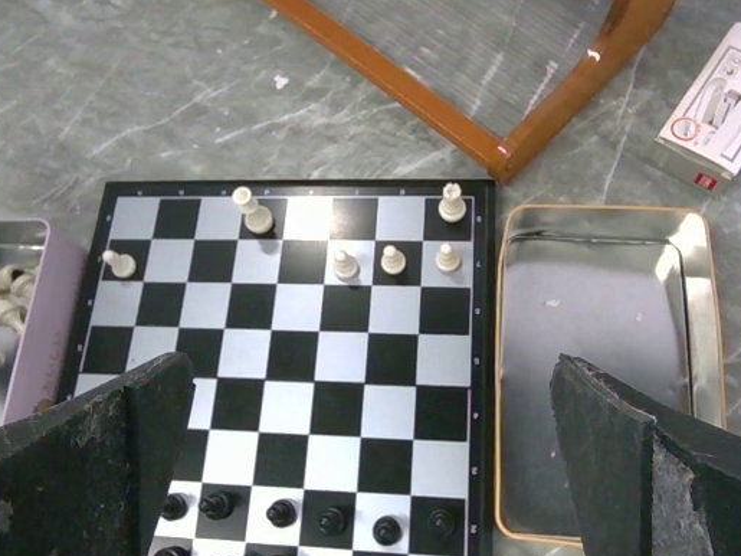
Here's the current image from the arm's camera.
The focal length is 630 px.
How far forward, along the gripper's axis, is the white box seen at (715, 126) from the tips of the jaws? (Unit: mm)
254
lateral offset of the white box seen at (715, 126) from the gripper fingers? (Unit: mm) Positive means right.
+209
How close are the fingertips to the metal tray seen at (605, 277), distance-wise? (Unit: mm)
292
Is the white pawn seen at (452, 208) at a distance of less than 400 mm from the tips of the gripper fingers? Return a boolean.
true
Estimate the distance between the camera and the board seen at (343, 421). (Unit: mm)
377
